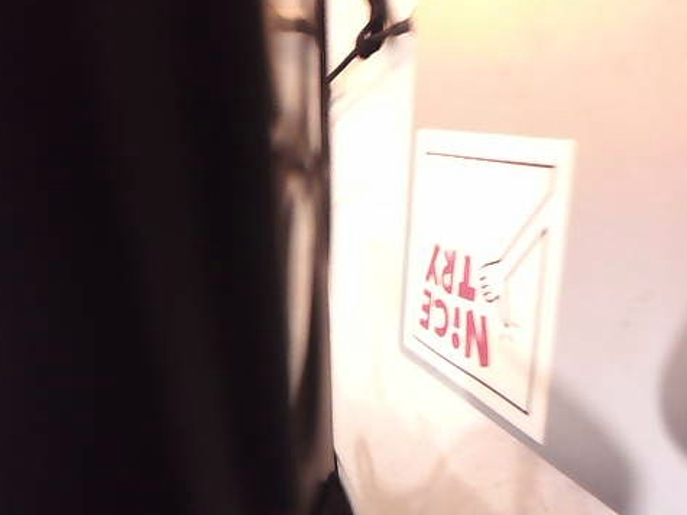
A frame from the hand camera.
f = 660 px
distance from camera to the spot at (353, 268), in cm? 38 cm.
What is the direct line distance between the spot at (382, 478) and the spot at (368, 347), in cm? 7 cm.
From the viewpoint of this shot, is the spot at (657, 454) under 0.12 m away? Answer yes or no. No.
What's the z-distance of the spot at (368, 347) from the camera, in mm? 369 mm.
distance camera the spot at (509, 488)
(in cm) 25 cm.
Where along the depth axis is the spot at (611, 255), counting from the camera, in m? 0.17 m.
